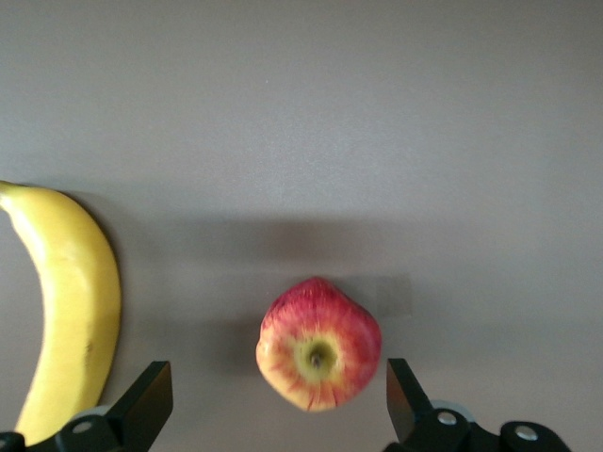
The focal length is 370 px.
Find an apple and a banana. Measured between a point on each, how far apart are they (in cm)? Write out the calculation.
Apple: pixel (318, 346), depth: about 19.7 cm
Banana: pixel (68, 247), depth: about 21.8 cm
Gap in the image plane: about 15.9 cm
Depth gap = 21.8 - 19.7 = 2.1 cm
Straight-line distance = sqrt(gap in the image plane^2 + depth gap^2) = sqrt(15.9^2 + 2.1^2) = 16.0 cm
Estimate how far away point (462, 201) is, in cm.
23.9
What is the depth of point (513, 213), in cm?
23.9
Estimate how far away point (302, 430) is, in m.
0.255
